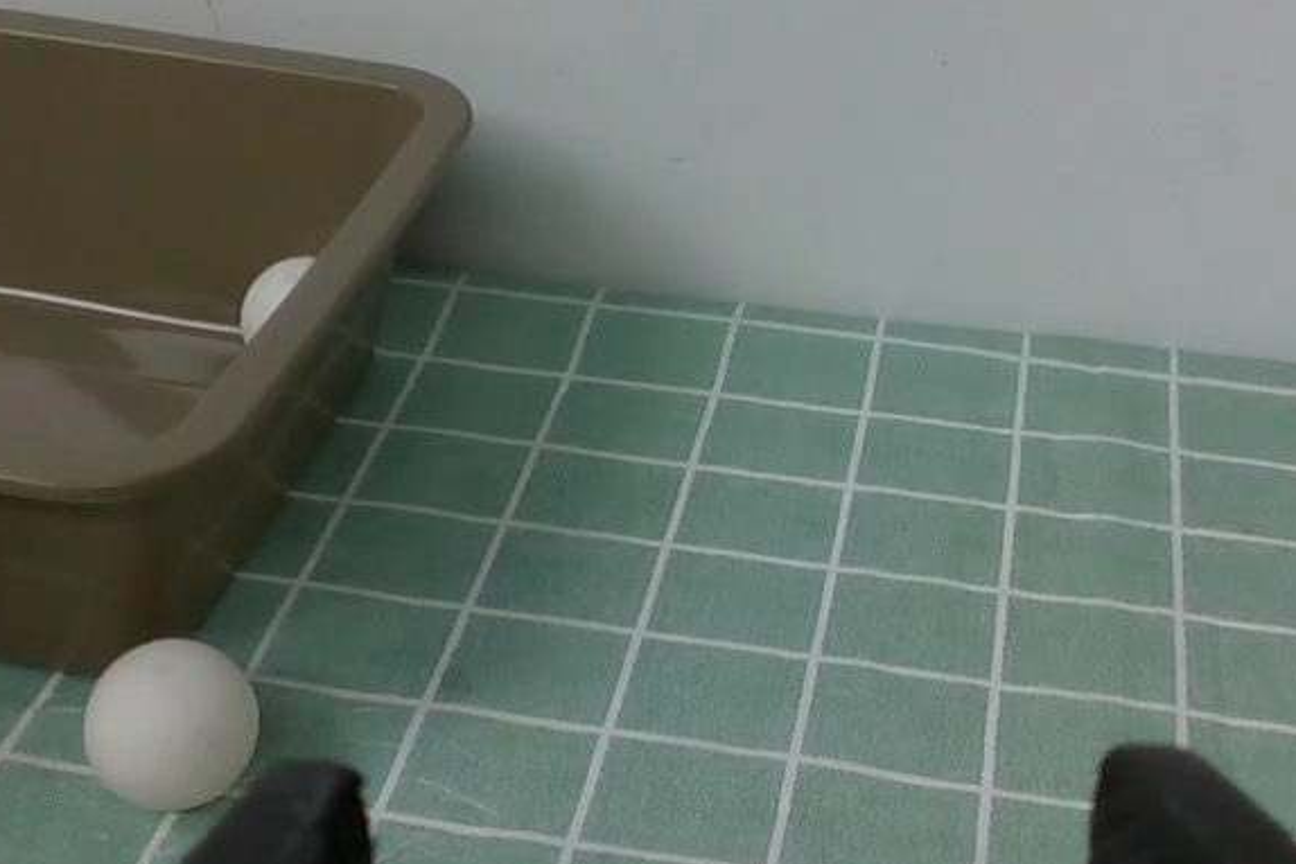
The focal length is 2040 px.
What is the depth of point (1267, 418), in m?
0.644
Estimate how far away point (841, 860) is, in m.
0.485
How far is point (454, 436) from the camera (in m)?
0.630
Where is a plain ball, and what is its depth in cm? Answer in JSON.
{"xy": [177, 713], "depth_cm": 47.8}
